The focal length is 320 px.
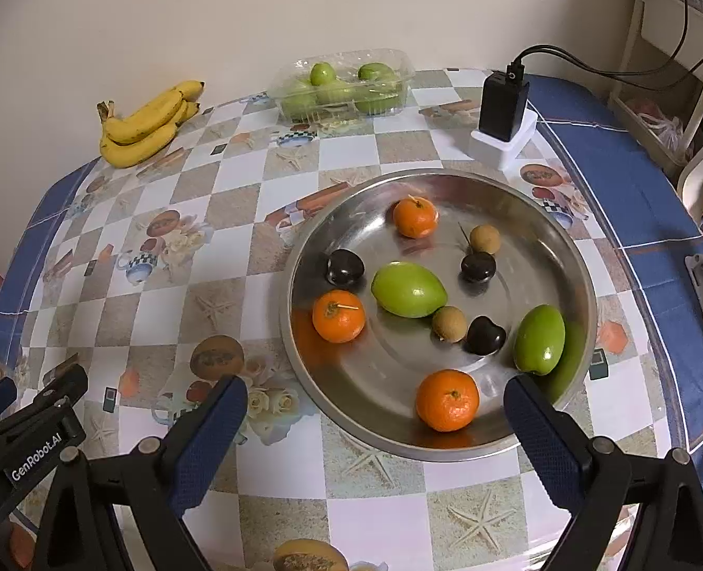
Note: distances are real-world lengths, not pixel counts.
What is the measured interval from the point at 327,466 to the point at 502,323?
16.8cm

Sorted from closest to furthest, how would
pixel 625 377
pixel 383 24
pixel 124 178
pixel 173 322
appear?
pixel 625 377 → pixel 173 322 → pixel 383 24 → pixel 124 178

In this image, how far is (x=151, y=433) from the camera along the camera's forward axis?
0.714ft

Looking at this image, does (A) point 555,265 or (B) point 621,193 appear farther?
(B) point 621,193

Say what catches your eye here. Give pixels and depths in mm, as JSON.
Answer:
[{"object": "white block", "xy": [505, 148], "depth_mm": 287}, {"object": "round metal plate", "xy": [480, 185], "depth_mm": 262}]

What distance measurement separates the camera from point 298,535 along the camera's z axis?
0.560ft

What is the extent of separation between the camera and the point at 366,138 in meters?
0.36

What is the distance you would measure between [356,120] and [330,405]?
1.150ft

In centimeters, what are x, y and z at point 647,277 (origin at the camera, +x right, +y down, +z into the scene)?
(29.6, -0.9, 22.0)

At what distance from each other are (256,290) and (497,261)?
0.21m

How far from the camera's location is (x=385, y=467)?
0.625ft

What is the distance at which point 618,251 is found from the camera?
0.785ft

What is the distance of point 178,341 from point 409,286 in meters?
0.21

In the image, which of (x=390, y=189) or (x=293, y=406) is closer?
(x=293, y=406)

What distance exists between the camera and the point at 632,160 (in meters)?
0.30

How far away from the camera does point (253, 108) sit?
0.45 m

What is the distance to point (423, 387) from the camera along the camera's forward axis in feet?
0.63

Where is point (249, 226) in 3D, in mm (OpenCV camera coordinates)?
(-105, -60, 314)
